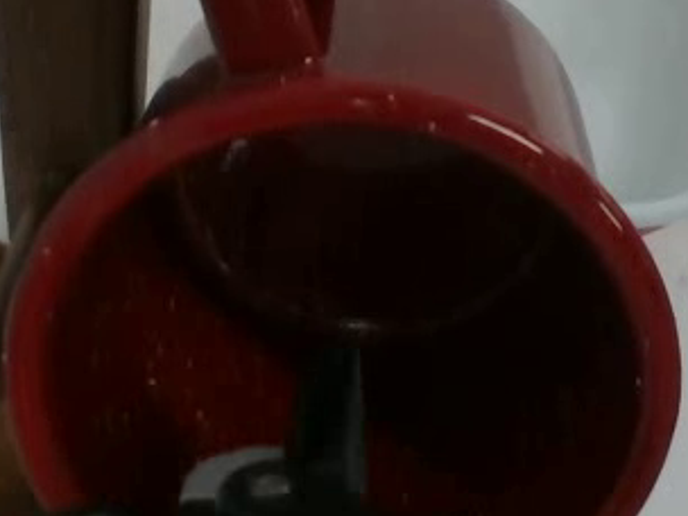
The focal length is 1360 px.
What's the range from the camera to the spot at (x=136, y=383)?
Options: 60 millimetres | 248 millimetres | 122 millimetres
248 millimetres

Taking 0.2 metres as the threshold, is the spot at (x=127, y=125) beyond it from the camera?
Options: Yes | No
Yes

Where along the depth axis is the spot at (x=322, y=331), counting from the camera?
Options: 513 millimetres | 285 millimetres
285 millimetres

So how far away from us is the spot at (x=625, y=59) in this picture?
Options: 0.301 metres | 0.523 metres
0.523 metres

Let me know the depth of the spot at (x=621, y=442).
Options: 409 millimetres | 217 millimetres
217 millimetres

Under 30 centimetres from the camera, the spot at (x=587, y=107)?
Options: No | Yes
No

